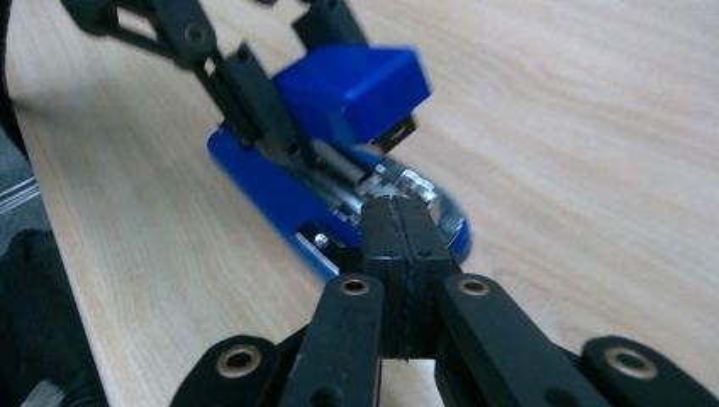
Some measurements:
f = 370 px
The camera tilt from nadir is 38 deg.
